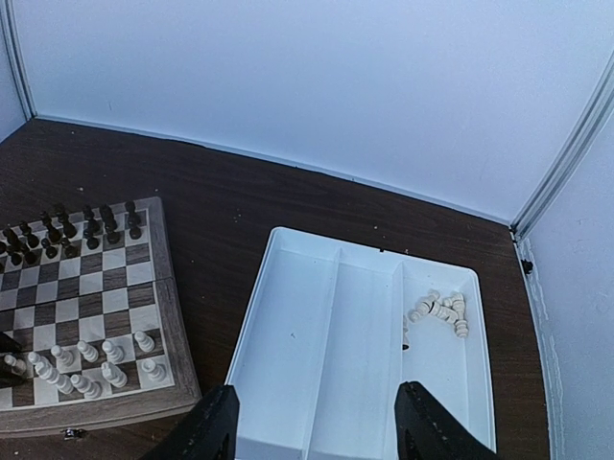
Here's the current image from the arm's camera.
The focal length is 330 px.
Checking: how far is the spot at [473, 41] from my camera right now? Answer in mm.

Depth: 380 millimeters.

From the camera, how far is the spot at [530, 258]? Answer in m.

Roughly 0.532 meters.

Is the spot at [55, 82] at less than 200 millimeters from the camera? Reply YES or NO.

NO

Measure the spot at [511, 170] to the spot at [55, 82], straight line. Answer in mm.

My estimate is 974 millimeters.

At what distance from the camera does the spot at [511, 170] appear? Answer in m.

That's 0.506 meters.

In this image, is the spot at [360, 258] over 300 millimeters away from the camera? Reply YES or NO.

YES

